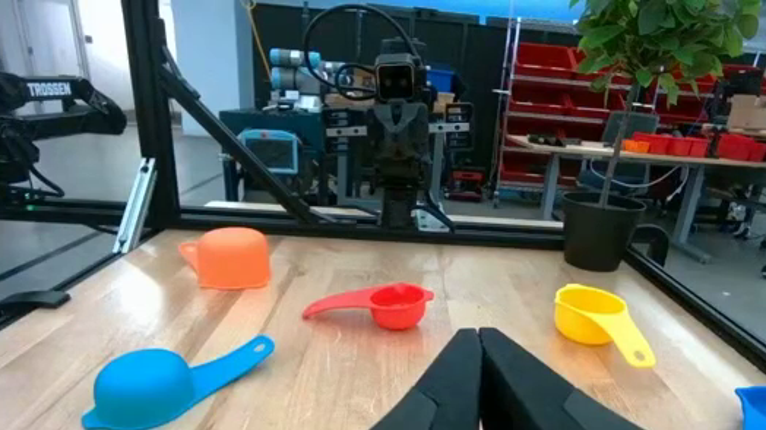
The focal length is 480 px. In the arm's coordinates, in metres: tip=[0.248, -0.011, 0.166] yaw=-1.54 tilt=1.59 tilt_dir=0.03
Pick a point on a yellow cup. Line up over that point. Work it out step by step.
Yellow cup: at (594, 322)
Spot straight below the gripper: below the picture
Offset right in the picture: about 0.158 m
Offset up in the picture: about 0.312 m
Picture right, in the arm's axes = (cos(yaw), sin(yaw)) = (cos(-1.54), sin(-1.54)) = (0.031, -1.000)
Picture up, in the arm's axes = (-sin(yaw), cos(yaw)) = (1.000, 0.031)
Move = offset right * picture right + offset up * picture up = 0.158 * (0.031, -1.000) + 0.312 * (1.000, 0.031) = (0.317, -0.148) m
Target = tip + move = (0.248, -0.011) + (0.317, -0.148) = (0.565, -0.159) m
Distance to move = sqrt(0.317^2 + (-0.148)^2) = 0.350 m
Lined up to begin with (within 0.02 m)? 0.350 >= 0.02, so no
